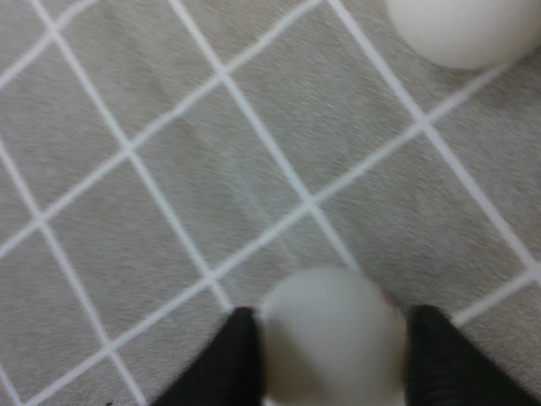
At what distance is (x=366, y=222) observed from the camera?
0.151 meters

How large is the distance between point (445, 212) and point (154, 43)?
0.104 metres

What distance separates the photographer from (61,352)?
0.176m

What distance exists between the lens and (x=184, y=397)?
83 mm

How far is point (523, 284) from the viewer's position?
137 mm

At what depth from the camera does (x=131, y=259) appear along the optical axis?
0.172 meters

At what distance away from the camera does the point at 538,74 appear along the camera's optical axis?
140 millimetres

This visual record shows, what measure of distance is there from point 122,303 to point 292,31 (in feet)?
0.321

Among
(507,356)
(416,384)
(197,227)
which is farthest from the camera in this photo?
(197,227)

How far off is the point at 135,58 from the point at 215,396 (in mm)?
125

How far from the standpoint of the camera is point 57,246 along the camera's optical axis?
7.07 inches

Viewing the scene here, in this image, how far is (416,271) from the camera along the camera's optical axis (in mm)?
146

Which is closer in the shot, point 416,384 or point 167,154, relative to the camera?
point 416,384

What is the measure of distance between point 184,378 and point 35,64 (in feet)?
0.455

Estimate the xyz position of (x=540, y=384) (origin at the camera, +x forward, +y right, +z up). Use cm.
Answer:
(13.4, 6.9, -4.7)

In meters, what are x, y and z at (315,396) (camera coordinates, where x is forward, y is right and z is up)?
(0.116, 0.010, -0.042)

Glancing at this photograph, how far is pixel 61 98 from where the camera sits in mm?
183

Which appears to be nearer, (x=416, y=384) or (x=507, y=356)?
(x=416, y=384)

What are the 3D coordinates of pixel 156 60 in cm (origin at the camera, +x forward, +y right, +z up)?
(17.4, -3.6, 4.5)

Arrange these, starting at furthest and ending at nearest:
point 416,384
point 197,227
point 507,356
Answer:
point 197,227
point 507,356
point 416,384

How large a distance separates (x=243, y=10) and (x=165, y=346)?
10.5 centimetres

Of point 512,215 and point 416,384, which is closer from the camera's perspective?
point 416,384
